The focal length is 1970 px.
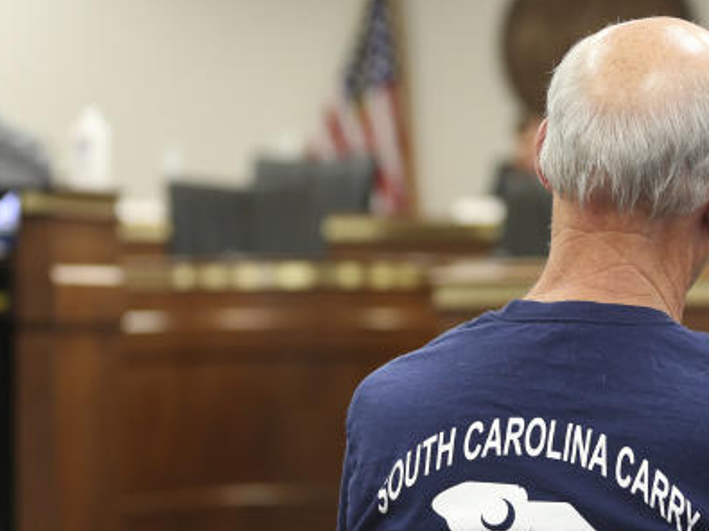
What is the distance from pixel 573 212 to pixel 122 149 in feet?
34.5

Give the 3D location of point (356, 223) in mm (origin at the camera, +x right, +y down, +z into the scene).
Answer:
(7, -143, 6672)

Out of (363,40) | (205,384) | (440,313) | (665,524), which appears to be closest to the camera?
(665,524)

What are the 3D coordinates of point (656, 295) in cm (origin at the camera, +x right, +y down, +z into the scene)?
(25, 2, 159)

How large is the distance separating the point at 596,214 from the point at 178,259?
537 centimetres

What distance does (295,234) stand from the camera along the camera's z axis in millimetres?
7539

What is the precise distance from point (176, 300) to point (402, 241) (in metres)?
1.02

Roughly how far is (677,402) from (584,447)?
0.26ft

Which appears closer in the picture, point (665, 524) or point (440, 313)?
point (665, 524)

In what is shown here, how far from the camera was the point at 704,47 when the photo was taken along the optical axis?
1579 mm

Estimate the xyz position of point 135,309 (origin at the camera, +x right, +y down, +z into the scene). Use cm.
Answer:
(-64, 13, 587)

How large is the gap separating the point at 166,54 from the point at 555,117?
10501 mm

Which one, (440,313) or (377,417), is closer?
(377,417)

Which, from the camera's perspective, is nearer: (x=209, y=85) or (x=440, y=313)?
(x=440, y=313)

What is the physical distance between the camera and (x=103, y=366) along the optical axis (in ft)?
14.4

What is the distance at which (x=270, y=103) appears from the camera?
1180 cm

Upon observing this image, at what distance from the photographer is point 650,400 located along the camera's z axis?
1464 mm

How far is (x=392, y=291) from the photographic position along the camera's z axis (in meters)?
5.98

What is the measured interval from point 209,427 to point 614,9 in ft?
19.1

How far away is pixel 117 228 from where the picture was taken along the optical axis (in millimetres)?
4441

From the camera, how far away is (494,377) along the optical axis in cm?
151

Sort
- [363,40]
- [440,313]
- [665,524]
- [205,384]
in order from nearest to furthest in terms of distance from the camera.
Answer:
[665,524] → [440,313] → [205,384] → [363,40]

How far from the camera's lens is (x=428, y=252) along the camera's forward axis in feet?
21.9
